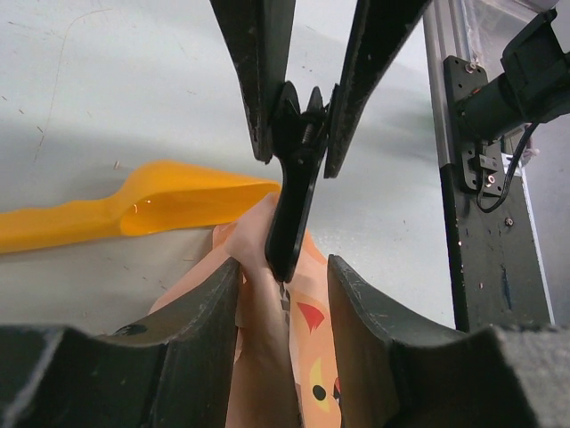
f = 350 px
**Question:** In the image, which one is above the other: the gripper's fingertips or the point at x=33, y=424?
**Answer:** The gripper's fingertips.

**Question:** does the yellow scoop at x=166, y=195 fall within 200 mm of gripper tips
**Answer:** Yes.

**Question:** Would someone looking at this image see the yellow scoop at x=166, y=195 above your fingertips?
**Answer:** Yes.

